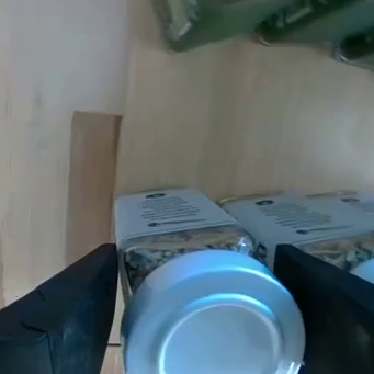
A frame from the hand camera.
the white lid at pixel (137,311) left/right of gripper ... left
